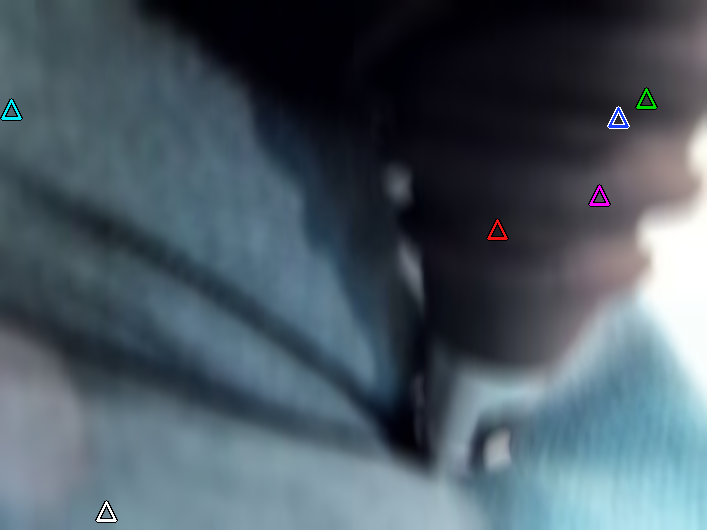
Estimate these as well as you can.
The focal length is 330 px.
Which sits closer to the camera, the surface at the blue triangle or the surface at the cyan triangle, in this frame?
the surface at the blue triangle
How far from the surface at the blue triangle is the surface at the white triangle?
17.3 centimetres
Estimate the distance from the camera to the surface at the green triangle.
8.1 centimetres
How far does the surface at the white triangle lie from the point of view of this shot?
9.3 centimetres
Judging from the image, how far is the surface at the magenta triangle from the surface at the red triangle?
2.6 centimetres
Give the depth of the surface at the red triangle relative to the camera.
9.8 centimetres
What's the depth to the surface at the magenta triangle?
9.0 centimetres
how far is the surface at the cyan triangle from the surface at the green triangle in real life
18.5 centimetres
